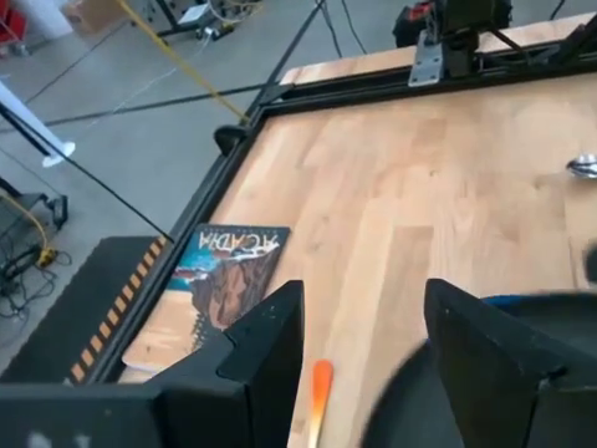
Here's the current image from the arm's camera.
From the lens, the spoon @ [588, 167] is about 17.7 in away.
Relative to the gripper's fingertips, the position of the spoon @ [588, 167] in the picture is higher.
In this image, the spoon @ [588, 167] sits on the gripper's right.
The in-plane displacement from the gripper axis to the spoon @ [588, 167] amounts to 10.8 in right and 1.3 in down.
